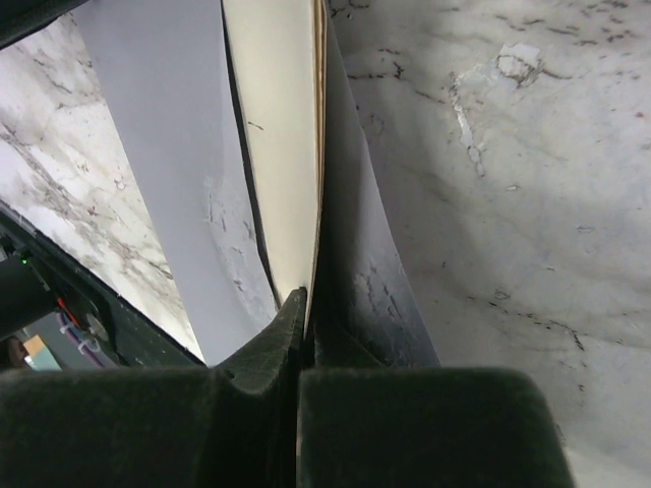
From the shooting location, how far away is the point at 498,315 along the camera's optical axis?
0.358 ft

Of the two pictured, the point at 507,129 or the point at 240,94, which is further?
the point at 240,94

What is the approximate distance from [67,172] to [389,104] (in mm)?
227

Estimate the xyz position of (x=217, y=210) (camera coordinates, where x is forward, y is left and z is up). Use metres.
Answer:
(0.163, 0.046, 0.015)

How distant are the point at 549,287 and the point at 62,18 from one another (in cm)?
20.7

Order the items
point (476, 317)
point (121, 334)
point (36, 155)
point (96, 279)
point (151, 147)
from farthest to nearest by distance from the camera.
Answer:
point (121, 334)
point (96, 279)
point (36, 155)
point (151, 147)
point (476, 317)

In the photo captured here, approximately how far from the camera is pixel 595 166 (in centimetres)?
7.9

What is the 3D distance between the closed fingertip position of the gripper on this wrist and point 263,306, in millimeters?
35

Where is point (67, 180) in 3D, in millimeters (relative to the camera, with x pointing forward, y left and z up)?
(249, 165, 42)

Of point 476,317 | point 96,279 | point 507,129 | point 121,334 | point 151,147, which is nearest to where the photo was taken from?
point 507,129

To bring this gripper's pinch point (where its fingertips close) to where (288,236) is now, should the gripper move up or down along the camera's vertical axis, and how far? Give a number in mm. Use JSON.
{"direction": "up", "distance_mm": 23}

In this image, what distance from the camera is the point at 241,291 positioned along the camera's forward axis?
181 millimetres

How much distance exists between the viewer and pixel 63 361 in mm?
623

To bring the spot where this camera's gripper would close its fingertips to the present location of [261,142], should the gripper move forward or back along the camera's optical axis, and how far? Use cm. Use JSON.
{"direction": "back", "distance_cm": 2.0}

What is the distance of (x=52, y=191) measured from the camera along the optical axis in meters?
0.276

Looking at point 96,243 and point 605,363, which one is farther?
point 96,243

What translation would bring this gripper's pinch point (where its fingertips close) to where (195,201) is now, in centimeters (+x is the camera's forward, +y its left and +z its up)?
(2.0, 5.1, 3.9)

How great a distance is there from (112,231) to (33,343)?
64.4 centimetres

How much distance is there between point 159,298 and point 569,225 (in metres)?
0.234

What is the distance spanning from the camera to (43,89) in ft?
0.680

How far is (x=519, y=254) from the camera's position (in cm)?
9.7

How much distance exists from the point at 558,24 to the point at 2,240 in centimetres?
49.8

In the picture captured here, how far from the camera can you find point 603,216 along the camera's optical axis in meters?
0.082

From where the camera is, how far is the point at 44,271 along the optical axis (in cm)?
35.7

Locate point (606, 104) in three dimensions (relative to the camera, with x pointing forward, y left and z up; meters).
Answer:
(0.073, -0.051, 0.026)
